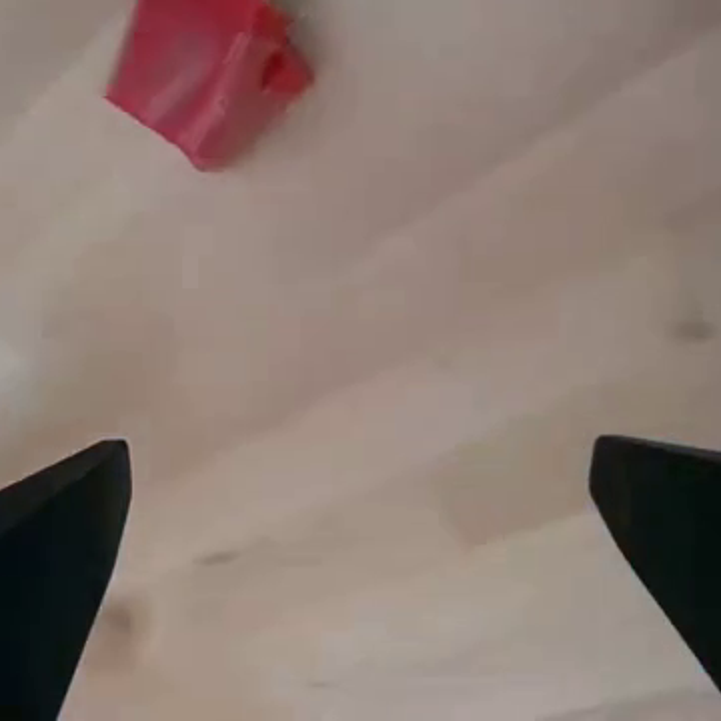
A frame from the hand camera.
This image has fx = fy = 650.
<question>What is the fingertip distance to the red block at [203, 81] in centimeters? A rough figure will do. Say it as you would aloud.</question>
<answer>Seventeen centimetres.</answer>
